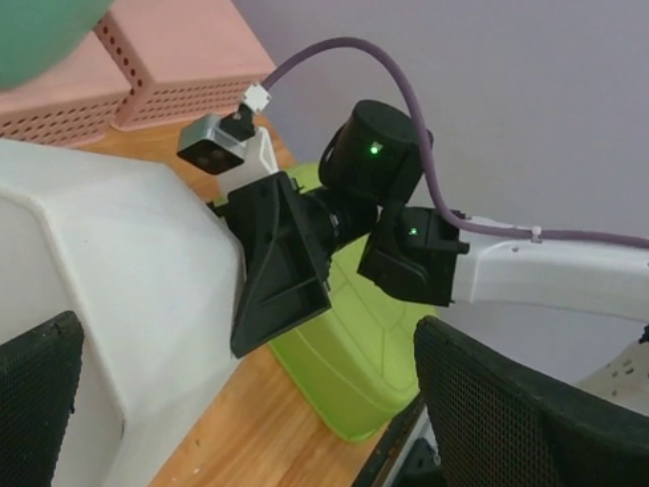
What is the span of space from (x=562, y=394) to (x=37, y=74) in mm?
494

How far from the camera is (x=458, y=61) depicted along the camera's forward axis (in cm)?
83.7

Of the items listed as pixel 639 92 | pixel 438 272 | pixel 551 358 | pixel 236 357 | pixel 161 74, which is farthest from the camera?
pixel 551 358

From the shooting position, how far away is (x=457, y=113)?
85.7cm

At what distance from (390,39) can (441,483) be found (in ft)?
1.990

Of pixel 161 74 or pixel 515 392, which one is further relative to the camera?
pixel 161 74

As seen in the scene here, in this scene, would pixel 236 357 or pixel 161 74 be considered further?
pixel 161 74

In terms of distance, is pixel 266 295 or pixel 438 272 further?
pixel 438 272

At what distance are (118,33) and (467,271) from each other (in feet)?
1.459

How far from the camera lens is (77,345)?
0.136m

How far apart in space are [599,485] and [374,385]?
587 millimetres

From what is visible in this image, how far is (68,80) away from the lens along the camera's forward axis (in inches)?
20.00

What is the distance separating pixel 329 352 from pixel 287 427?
94 millimetres

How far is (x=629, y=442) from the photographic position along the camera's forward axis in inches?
2.84

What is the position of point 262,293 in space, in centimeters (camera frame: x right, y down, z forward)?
(-4.3, 3.4, 38.1)

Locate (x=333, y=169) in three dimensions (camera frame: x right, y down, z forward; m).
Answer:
(0.006, -0.058, 0.458)

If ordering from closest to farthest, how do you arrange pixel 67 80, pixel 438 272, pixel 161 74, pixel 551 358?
pixel 438 272 → pixel 67 80 → pixel 161 74 → pixel 551 358

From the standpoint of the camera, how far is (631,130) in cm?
78.3

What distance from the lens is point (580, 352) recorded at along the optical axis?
0.894 metres

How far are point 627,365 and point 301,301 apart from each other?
12.10 inches

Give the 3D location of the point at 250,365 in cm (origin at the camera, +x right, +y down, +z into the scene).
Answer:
(-8.3, 13.4, 62.2)

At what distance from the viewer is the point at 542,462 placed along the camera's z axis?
0.087m

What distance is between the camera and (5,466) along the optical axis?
9.4 centimetres
